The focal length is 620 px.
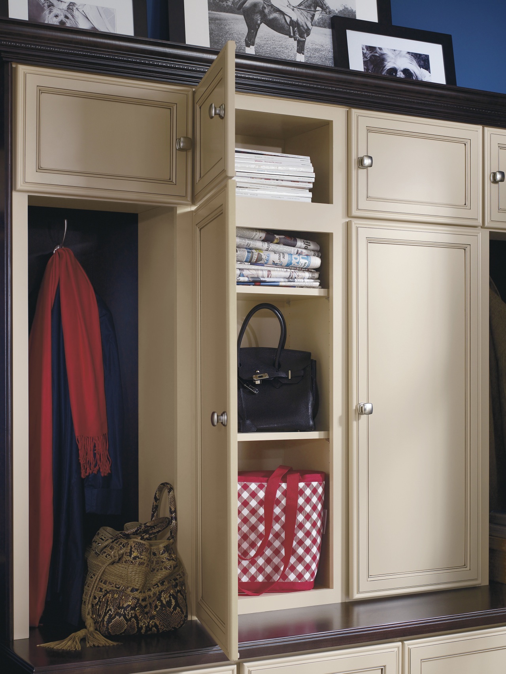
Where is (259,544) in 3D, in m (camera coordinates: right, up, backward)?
(0.02, -0.68, -2.05)

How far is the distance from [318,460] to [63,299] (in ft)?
3.39

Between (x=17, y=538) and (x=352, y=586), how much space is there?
3.55 feet

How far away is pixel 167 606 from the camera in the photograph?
1.88 m

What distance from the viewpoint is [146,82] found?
195cm

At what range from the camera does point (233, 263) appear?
1619mm

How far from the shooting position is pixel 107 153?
1900mm

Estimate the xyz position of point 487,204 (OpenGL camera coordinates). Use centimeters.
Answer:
(87, 49, -229)

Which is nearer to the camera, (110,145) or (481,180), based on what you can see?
(110,145)

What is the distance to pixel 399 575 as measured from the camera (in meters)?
2.13

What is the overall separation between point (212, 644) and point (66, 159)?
4.88 ft

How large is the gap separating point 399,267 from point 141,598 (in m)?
1.37

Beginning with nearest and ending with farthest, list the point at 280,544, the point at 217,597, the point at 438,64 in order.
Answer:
the point at 217,597 → the point at 280,544 → the point at 438,64

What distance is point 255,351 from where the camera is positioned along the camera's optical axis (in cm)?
211

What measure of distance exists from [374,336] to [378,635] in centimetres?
94

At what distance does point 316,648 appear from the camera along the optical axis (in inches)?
72.2

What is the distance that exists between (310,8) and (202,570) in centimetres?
211

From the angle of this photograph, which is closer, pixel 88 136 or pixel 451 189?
pixel 88 136

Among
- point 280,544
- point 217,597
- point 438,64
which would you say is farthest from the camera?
point 438,64

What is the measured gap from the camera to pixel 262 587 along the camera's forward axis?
206 centimetres

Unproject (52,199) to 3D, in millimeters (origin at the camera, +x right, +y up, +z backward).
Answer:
(-617, 424, -1910)

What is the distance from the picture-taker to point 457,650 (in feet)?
6.57

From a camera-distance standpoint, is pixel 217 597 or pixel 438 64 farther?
pixel 438 64
